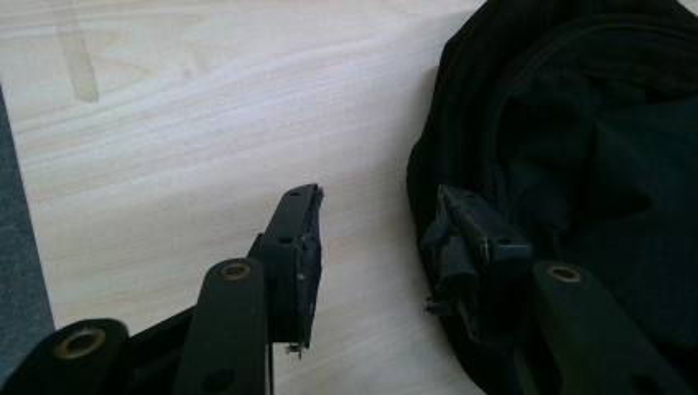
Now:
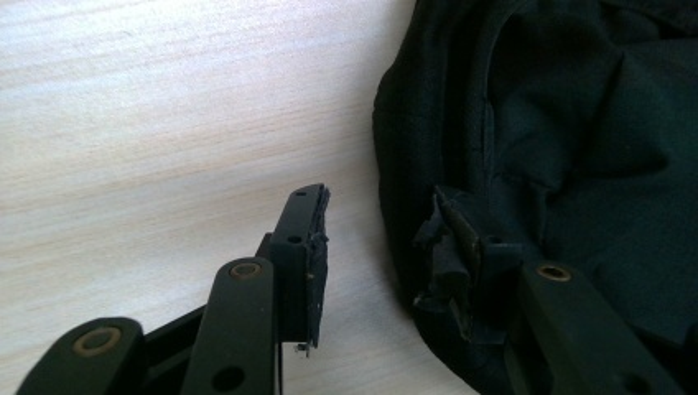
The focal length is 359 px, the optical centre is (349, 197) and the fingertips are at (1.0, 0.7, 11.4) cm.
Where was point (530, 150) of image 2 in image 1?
[538, 199]
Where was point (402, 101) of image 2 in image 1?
[429, 166]
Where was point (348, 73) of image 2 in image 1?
[383, 148]
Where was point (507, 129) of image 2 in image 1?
[516, 183]
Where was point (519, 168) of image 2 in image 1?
[531, 214]
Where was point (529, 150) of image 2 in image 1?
[537, 199]
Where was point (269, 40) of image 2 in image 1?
[321, 127]
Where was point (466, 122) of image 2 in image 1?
[484, 181]
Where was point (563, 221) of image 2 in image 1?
[577, 257]
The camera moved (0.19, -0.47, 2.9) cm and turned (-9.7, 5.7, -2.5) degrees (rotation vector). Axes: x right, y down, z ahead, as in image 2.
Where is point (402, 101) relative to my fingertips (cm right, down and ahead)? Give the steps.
Match in image 1: (429, 166)
Lens distortion: small
With the camera's turn undone = (429, 166) rotated by (9.7, -5.7, 2.5) degrees = (396, 107)
Disparity in x = 396 - 402 = -6 px, too small to triangulate
Depth ≈ 11.0 cm
Right of the camera = (x - centre x) · depth / focal length = (402 - 349) · 11.0 / 359 = 1.6 cm
Down from the camera = (y - centre y) · depth / focal length = (101 - 197) · 11.0 / 359 = -2.9 cm
Offset = (right, down, depth) - fingertips = (1.6, -2.9, 11.0) - (1.0, 0.7, 11.4) = (0.6, -3.6, -0.4) cm
If I closed now, would that point be between the fingertips? no
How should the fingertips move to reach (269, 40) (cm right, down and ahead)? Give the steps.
Match in image 1: (321, 127)
Lens distortion: small
With the camera's turn undone = (321, 127) rotated by (9.7, -5.7, 2.5) degrees = (287, 58)
Disparity in x = 287 - 269 = 18 px
Pixels from centre = 287 - 349 = -62 px
Depth = (focal length · move right - pixels from centre · move ahead) / disparity = (359 · 0.19 - (-62) · 2.9) / 18 = (68.21 - (-179.8)) / 18 = 248.01 / 18 = 13.8 cm
Right of the camera = (x - centre x) · depth / focal length = (269 - 349) · 13.8 / 359 = -3.1 cm
Down from the camera = (y - centre y) · depth / focal length = (40 - 197) · 13.8 / 359 = -6.0 cm
Offset = (right, down, depth) - fingertips = (-3.1, -6.0, 13.8) - (1.0, 0.7, 11.4) = (-4.1, -6.7, 2.4) cm
If I closed now, would that point be between the fingertips? no
